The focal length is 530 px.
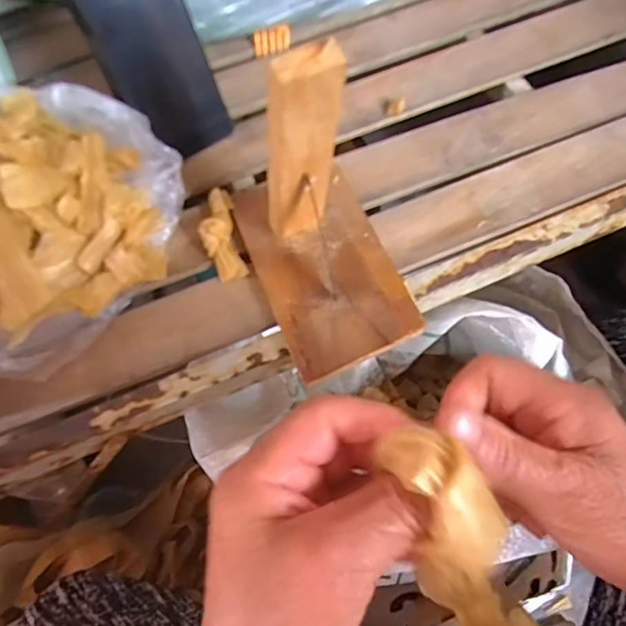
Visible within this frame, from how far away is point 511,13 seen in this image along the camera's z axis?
56.3cm

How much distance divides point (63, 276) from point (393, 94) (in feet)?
1.103

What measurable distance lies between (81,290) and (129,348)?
5.6 centimetres

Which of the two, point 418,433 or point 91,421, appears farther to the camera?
point 91,421

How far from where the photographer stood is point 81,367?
41.0 centimetres

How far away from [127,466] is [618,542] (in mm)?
663

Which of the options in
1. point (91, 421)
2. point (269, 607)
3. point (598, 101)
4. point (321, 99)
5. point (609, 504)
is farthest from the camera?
point (598, 101)

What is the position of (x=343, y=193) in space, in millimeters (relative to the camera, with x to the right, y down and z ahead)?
(26, -100, 447)

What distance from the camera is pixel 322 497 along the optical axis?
0.201 meters

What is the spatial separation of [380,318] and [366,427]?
0.679ft

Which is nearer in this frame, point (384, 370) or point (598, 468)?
point (598, 468)

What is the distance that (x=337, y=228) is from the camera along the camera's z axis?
0.433 m

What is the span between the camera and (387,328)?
393 mm

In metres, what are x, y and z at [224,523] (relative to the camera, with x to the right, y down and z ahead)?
(-0.030, 0.071, 0.180)

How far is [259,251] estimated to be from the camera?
0.429 m

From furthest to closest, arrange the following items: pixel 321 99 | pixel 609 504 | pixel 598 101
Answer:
pixel 598 101
pixel 321 99
pixel 609 504

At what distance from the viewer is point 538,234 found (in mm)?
438

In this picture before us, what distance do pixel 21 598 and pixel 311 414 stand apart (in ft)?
1.705

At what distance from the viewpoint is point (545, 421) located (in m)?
0.210

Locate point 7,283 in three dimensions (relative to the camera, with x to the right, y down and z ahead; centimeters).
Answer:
(-21.7, -2.1, 38.0)

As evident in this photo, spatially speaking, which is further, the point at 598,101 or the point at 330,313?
the point at 598,101

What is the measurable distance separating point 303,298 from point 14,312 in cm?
20.8

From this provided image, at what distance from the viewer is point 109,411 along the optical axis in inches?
15.30
